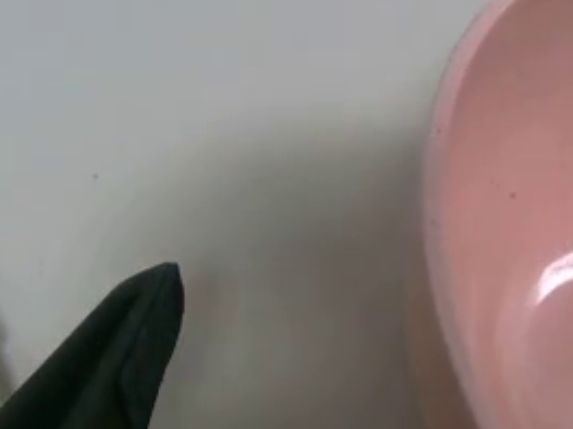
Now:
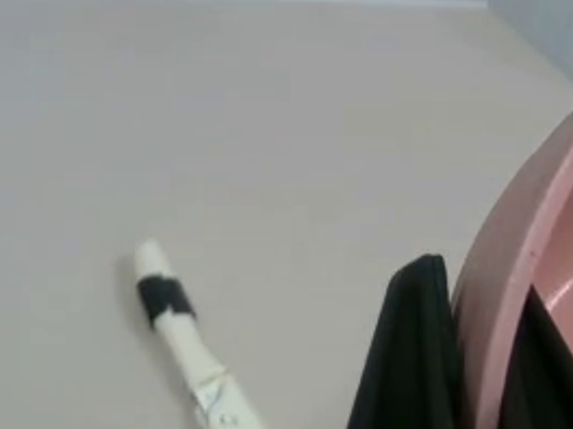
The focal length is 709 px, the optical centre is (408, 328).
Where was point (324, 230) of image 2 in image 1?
[304, 22]
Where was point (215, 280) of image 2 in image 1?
[45, 205]
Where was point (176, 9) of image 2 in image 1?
out of view
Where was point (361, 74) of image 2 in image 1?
out of view
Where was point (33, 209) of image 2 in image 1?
out of view
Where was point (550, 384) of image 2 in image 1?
on the gripper
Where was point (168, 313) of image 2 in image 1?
out of view
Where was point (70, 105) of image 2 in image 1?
out of view
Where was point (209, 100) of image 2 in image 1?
out of view
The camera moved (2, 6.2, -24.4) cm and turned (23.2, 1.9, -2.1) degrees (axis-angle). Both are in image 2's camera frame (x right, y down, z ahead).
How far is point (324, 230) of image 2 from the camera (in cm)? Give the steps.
Same point in image 1: (304, 22)
Lens distortion: small
Corrected for the turn = (304, 22) rotated by (-23.2, -1.9, 2.1) degrees = (295, 322)
Parallax in y = 322 - 230 = 92 px
Pixels from centre = 322 - 328 = -6 px
Depth = (focal length × move down - pixels from centre × move ahead) / parallax = (709 × 6.2 - (-6) × (-24.4)) / 92 = (4395.8 - 146.4) / 92 = 4249.4 / 92 = 46.2 cm
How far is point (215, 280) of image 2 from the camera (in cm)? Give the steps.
Same point in image 1: (45, 205)
Lens distortion: small
Corrected for the turn = (45, 205) rotated by (-23.2, -1.9, 2.1) degrees = (11, 482)
Parallax in x = 11 - 215 = -204 px
Pixels from centre = 11 - 408 = -397 px
Depth = (focal length × move right - pixels from centre × move ahead) / parallax = (709 × 2 - (-397) × (-24.4)) / (-204) = (1418 - 9686.8) / (-204) = -8268.8 / (-204) = 40.5 cm
